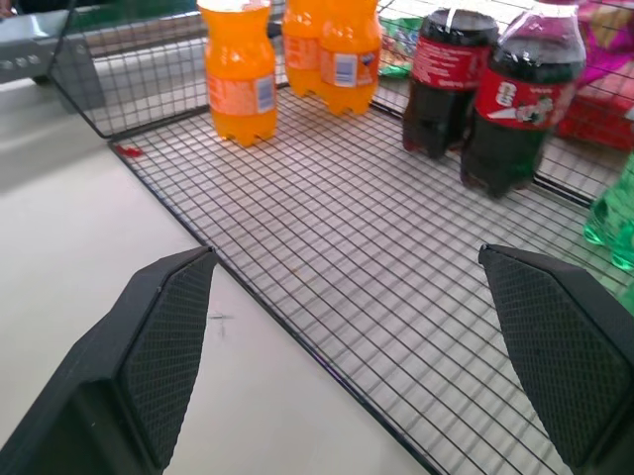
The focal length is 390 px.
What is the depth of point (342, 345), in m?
0.225
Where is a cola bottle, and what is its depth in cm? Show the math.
Location: (525, 96)
Opposite edges: (481, 79), (565, 109)
Size in the image = sqrt((565 - 481)^2 + (109 - 79)^2) = 89 px
Real size: about 6.1 cm
Depth = focal length * real size / size in the image = 390 * 6.1 / 89 = 26.7 cm
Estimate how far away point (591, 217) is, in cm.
28.4
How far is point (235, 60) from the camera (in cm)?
31.9
